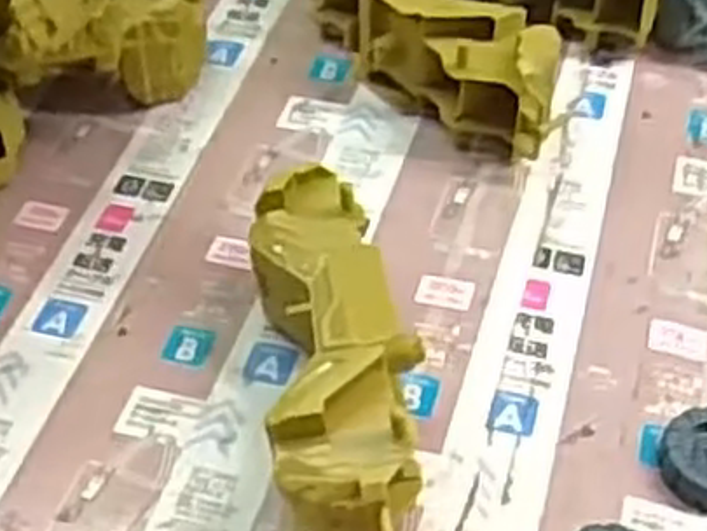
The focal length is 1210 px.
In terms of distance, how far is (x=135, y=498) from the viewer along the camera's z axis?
0.448 metres

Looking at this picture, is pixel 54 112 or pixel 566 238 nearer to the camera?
pixel 566 238

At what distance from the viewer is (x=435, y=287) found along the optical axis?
0.514 metres

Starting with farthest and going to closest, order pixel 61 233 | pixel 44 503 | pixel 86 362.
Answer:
pixel 61 233 → pixel 86 362 → pixel 44 503

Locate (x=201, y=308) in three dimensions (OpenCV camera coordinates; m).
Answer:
(-0.065, 0.018, 0.513)

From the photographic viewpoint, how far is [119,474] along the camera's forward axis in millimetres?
456

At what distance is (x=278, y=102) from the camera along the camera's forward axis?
23.84 inches

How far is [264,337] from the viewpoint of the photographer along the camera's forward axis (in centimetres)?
50.1

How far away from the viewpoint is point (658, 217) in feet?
1.769

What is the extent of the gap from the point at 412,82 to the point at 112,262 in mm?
166

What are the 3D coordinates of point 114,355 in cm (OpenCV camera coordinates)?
(-9.9, 3.7, 49.6)

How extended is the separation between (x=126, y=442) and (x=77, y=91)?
0.237 m

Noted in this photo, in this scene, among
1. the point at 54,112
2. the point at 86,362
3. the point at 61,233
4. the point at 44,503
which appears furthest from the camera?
the point at 54,112

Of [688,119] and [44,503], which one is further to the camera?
[688,119]

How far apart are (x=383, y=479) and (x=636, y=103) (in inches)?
11.16

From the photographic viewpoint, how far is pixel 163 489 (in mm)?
450

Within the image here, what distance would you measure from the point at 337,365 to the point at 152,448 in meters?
0.093

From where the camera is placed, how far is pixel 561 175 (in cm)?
55.9

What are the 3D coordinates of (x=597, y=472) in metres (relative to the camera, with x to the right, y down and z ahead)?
(0.091, 0.077, 0.452)

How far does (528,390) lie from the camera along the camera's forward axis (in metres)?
0.477

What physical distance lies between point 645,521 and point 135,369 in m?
0.208

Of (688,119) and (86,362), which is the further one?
(688,119)

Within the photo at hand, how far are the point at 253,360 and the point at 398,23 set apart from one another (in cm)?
18.0
